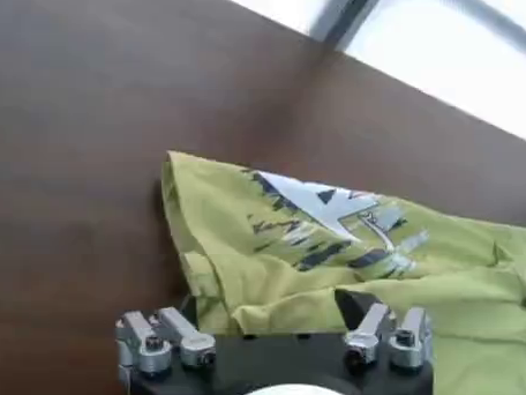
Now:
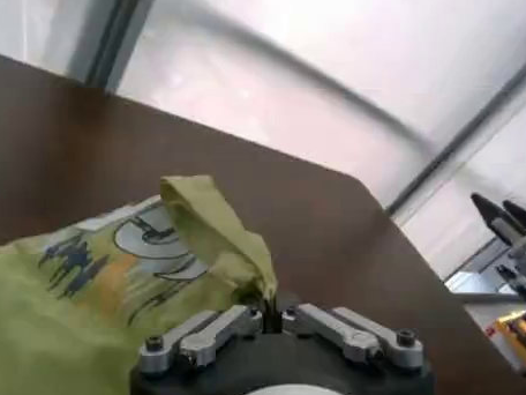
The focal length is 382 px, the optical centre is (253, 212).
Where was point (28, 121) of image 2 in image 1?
[333, 87]
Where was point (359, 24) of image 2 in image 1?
out of view
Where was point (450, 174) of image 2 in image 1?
out of view
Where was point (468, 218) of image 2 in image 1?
out of view
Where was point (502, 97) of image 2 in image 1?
out of view
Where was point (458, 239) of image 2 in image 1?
out of view
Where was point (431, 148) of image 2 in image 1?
out of view
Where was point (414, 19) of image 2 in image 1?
out of view
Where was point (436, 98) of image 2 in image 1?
out of view
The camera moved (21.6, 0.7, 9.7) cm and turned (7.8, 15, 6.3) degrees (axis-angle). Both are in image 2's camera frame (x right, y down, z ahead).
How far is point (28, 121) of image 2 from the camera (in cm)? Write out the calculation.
Same point in image 1: (333, 87)
Lens distortion: small
Without the rotation = (333, 87) rotated by (-7.8, -15, -6.3) degrees = (220, 142)
Parallax in x = 220 - 28 = 192 px
Pixels from centre = 220 - 253 = -33 px
Depth = (focal length * move right - pixels from centre * move ahead) / parallax = (382 * 21.6 - (-33) * 9.7) / 192 = (8251.2 - (-320.1)) / 192 = 8571.3 / 192 = 44.6 cm
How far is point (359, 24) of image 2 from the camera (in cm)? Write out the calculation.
Same point in image 1: out of view, so can't triangulate
Depth by eye ~ 92.6 cm
